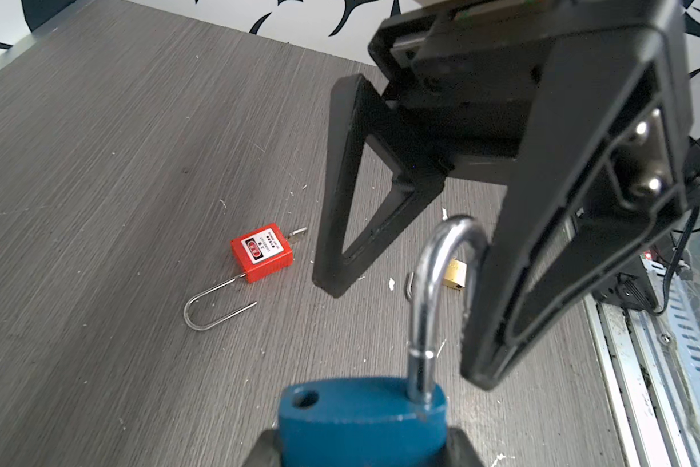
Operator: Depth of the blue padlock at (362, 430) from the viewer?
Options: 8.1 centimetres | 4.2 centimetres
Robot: 8.1 centimetres
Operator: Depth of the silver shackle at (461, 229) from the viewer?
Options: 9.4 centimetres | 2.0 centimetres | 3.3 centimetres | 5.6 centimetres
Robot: 9.4 centimetres
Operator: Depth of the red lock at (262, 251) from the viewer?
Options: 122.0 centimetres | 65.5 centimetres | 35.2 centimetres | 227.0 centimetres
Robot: 35.2 centimetres
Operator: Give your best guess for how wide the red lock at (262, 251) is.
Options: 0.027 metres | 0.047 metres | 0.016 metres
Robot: 0.047 metres
